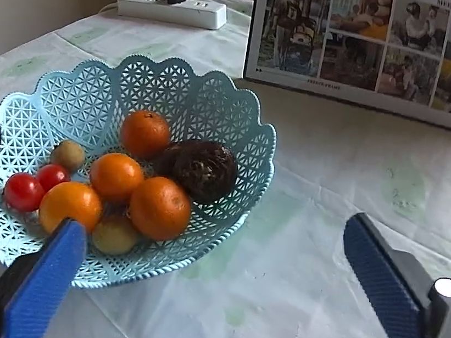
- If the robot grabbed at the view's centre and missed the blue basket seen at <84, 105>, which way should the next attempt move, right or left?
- Left.
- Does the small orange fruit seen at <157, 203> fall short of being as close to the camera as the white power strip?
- No.
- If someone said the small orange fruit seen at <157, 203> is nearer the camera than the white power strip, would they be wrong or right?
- Right.
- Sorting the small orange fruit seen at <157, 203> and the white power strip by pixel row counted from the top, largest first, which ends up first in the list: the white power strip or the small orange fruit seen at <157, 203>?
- The small orange fruit.
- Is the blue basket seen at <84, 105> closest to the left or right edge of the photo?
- Left.
